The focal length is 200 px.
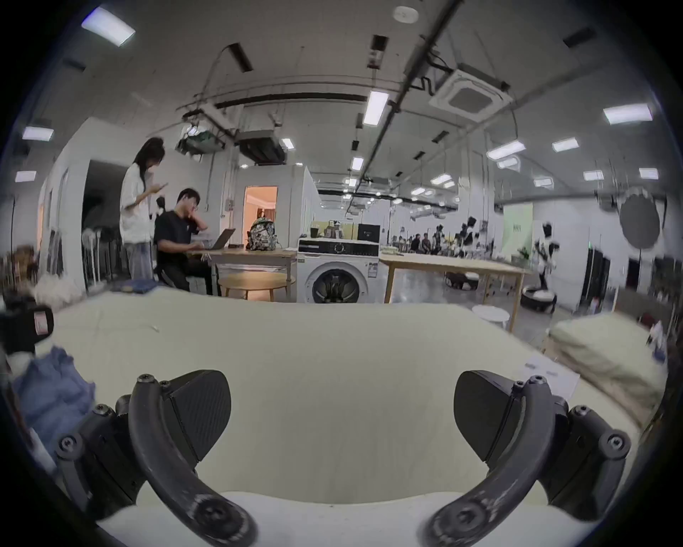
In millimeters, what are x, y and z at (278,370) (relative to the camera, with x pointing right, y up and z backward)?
(-156, -238, -448)

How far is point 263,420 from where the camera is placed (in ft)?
0.961

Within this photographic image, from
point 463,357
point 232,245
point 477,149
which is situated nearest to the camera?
point 463,357

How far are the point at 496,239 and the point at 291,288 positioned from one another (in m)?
6.710

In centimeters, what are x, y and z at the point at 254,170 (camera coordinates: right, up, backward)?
(-287.4, 342.2, -574.7)

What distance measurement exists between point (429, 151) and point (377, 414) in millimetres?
9669

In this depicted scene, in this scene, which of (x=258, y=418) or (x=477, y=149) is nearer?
(x=258, y=418)

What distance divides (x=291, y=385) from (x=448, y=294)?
4.024 metres

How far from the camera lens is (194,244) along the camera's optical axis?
1468mm

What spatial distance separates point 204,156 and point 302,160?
416.5 cm

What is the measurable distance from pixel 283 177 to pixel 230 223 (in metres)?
2.301

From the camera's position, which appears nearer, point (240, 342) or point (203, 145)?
point (240, 342)

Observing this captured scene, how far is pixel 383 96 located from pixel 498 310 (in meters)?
3.618

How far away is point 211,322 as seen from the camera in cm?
63.1

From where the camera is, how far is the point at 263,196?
637.6cm

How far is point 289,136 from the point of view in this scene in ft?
22.093

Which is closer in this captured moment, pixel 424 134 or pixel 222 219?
pixel 222 219

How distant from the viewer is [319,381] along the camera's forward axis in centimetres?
42.4

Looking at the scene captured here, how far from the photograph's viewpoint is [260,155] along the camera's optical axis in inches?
195.20

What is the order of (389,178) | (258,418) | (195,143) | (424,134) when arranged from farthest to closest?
1. (389,178)
2. (424,134)
3. (195,143)
4. (258,418)

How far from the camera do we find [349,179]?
7922 mm

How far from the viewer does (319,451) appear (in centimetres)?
24.3

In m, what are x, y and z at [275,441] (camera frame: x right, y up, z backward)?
(-0.110, -0.282, -0.252)
